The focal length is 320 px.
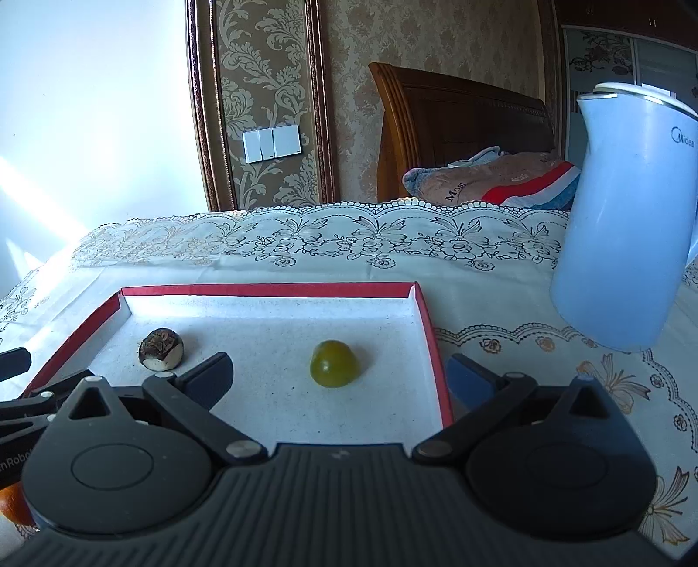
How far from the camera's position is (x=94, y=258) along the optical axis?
0.479 meters

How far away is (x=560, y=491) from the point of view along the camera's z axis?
0.037 metres

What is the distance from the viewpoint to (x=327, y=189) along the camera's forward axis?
1.037m

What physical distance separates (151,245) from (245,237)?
0.600 ft

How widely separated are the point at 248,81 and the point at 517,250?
78.0cm

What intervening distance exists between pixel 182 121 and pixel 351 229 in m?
0.588

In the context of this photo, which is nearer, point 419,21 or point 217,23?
point 217,23

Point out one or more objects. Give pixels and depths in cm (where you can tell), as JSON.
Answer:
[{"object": "lace-patterned tablecloth", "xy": [393, 244]}, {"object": "pale blue kettle", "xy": [628, 218]}, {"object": "green round fruit", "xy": [335, 364], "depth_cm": 21.1}, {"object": "shallow red-edged tray", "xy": [430, 332], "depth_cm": 22.2}]

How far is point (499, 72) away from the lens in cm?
144.8

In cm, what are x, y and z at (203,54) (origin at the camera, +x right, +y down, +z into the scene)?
(-34.7, -57.0, 63.5)

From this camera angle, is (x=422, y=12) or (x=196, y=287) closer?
(x=196, y=287)

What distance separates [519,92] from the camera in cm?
164.9

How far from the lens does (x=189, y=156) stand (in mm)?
755

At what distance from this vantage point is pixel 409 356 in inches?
9.60

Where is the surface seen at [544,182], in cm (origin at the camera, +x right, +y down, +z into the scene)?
(87.9, -41.0, 115.4)

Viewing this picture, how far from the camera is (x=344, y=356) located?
214 mm

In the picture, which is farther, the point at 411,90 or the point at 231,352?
the point at 411,90

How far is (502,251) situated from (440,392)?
10.95 inches
